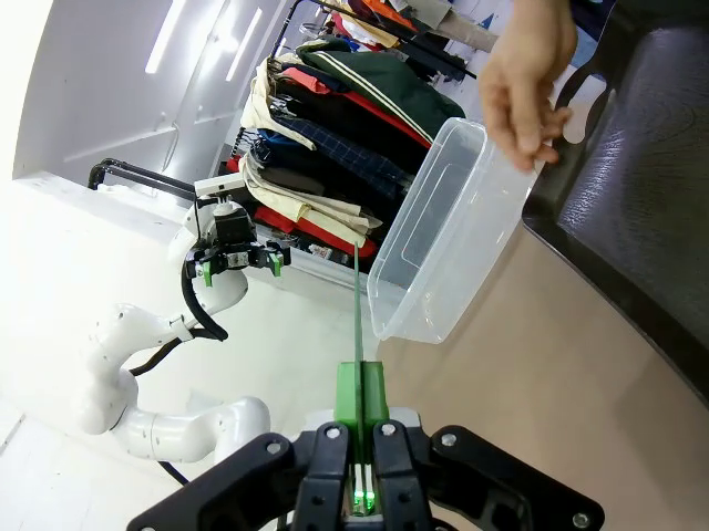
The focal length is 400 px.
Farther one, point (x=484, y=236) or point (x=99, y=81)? Point (x=99, y=81).
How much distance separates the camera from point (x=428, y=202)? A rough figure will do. Approx. 25 in.
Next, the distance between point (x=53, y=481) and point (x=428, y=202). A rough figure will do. Approx. 119 in.
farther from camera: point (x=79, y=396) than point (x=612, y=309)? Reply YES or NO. YES.
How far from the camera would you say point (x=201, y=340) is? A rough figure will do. Approx. 74 in.
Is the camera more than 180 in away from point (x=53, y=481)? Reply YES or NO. NO.
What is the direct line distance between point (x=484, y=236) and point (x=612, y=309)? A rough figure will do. Approx. 8 in.
